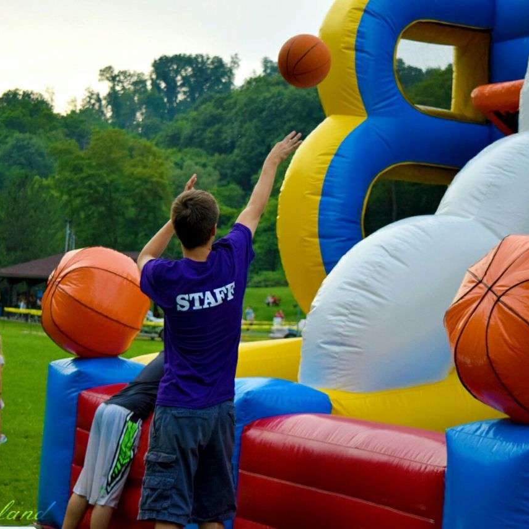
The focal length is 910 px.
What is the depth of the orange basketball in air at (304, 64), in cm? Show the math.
Opposite edges: (304, 33), (304, 88)
Real size ≈ 29.1 cm
Size in pixels = 88 - 33 = 55 px
Depth = focal length · real size / size in pixels = 910 · 29.1 / 55 = 481.5 cm
